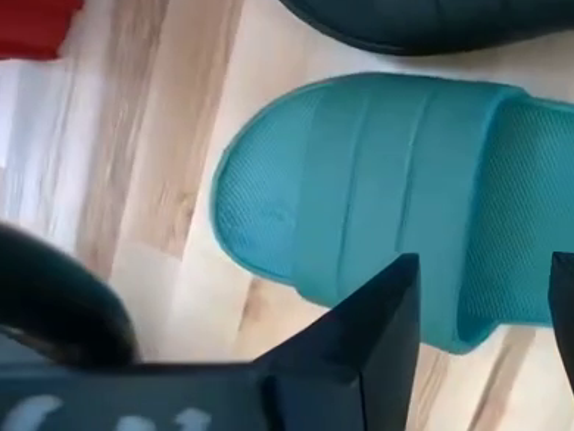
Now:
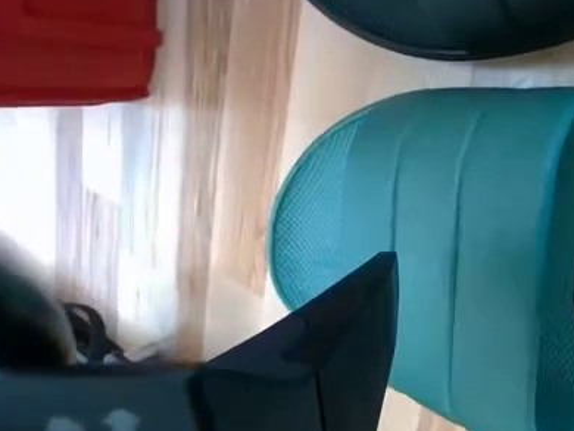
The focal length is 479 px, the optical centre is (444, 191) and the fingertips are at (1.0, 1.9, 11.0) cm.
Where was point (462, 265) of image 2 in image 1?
[409, 219]
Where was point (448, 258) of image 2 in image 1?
[398, 213]
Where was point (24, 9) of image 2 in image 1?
out of view
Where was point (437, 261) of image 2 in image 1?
[389, 215]
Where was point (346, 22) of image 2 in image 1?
[303, 14]
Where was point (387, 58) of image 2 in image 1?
[328, 47]
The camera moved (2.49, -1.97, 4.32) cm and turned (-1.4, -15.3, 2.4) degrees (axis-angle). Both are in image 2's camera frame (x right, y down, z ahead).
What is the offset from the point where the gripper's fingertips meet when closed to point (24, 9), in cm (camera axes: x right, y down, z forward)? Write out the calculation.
Match in image 1: out of view, so can't triangulate
Estimated depth ≈ 19.7 cm
Right of the camera ≈ -17.6 cm
Down from the camera ≈ -7.6 cm
From the fingertips = (right, down, depth) - fingertips = (-17.6, -7.6, 19.7) - (1.0, 1.9, 11.0) = (-18.6, -9.5, 8.7) cm
Would closing now pinch that exact spot? no
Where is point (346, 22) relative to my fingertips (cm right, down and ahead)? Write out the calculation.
Match in image 1: (303, 14)
Lens distortion: small
Corrected for the turn = (303, 14) rotated by (1.4, 15.3, -2.4) degrees = (427, 12)
Shift in x = 427 - 346 = 81 px
Pixels from centre = 427 - 444 = -17 px
Depth = (focal length * move right - pixels from centre * move ahead) / shift = (479 * 2.49 - (-17) * 4.32) / 81 = (1192.71 - (-73.44)) / 81 = 1266.15 / 81 = 15.6 cm
Right of the camera = (x - centre x) * depth / focal length = (346 - 444) * 15.6 / 479 = -3.2 cm
Down from the camera = (y - centre y) * depth / focal length = (22 - 191) * 15.6 / 479 = -5.5 cm
From the fingertips = (right, down, depth) - fingertips = (-3.2, -5.5, 15.6) - (1.0, 1.9, 11.0) = (-4.2, -7.4, 4.6) cm
Would closing now pinch that exact spot? no
